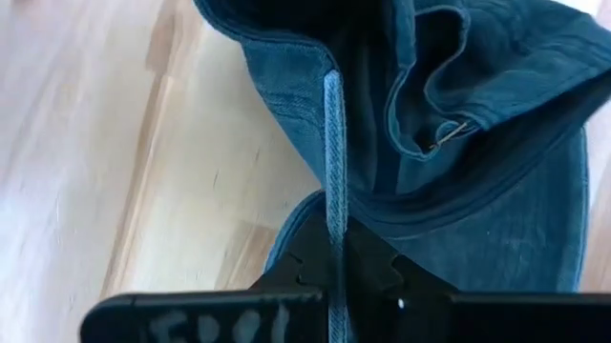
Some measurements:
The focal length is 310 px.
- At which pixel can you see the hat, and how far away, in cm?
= (458, 143), 16 cm
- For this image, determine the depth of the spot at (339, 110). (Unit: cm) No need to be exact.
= 9
